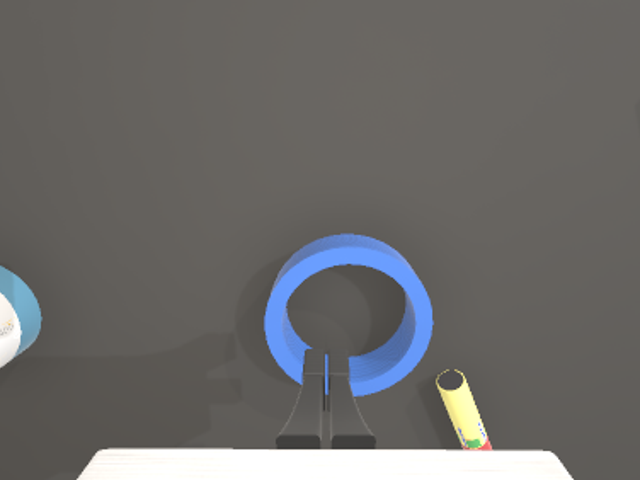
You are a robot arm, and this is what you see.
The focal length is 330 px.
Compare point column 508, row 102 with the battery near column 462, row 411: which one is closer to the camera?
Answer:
point column 508, row 102
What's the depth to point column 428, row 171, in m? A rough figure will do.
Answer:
0.19
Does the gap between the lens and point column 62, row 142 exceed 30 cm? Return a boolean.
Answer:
false
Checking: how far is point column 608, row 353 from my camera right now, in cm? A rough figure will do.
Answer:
22
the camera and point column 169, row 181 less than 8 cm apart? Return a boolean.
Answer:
false
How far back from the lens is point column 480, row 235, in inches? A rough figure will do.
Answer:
8
